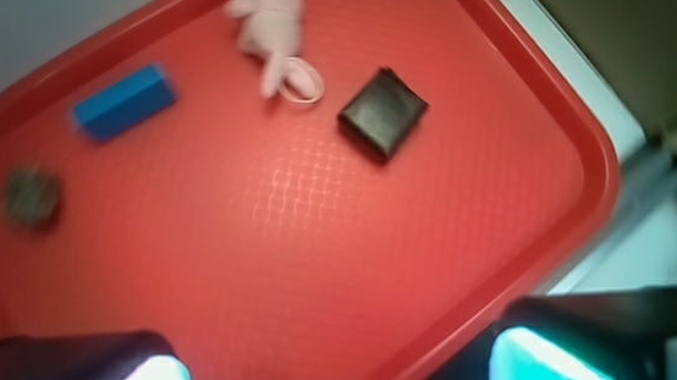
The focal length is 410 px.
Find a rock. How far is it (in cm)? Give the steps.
Position in the image: (31, 199)
Edge pixels: (3, 190), (56, 208)
Size in pixels = √((56 − 3)² + (208 − 190)²) = 56 px
Actual size ≈ 3.7 cm
Depth = focal length × actual size / size in pixels = 410 × 3.7 / 56 = 27.1 cm
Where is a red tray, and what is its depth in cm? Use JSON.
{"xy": [562, 128], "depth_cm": 30.9}
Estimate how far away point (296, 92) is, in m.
0.296
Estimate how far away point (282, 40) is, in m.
0.282
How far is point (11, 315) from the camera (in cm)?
25.6
